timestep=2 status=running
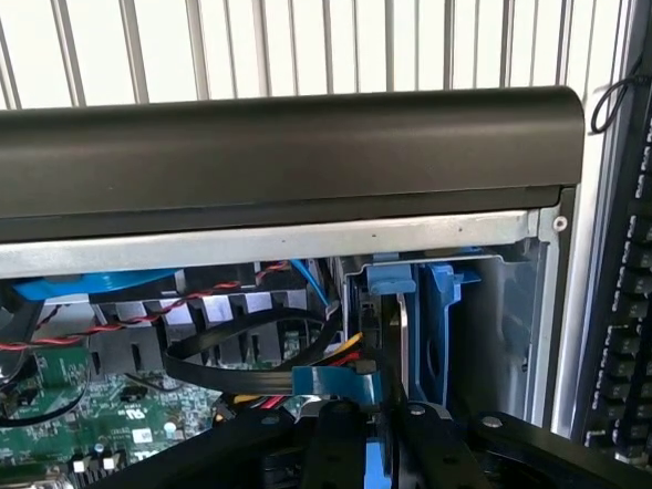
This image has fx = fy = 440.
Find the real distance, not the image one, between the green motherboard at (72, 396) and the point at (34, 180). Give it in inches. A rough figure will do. Roughly 10 inches.
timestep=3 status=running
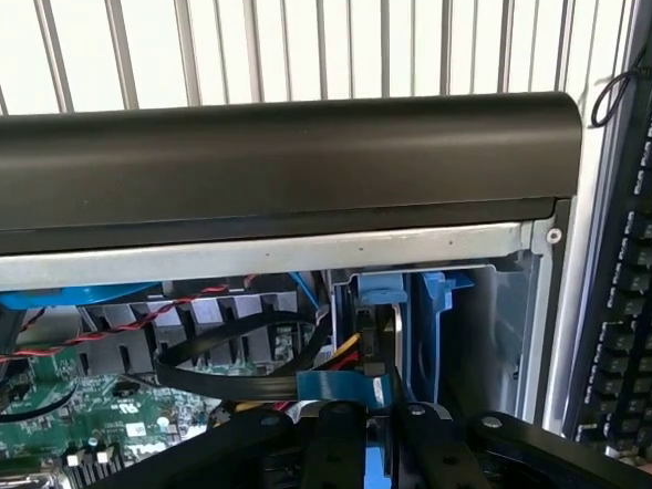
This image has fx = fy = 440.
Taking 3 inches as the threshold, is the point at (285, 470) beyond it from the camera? Yes.
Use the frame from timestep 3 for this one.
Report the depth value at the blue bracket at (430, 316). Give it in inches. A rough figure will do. Roughly 8 inches.
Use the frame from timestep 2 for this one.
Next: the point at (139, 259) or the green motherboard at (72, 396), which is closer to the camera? The point at (139, 259).
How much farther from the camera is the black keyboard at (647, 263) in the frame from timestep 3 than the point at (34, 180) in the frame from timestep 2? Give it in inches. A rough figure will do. 6 inches.
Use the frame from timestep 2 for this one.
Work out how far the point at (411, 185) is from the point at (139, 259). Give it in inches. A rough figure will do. Roughly 3 inches.
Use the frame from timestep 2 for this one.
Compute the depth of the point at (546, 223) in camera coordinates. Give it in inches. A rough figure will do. Roughly 6 inches.
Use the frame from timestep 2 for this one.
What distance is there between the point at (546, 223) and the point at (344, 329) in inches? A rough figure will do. Roughly 4 inches.
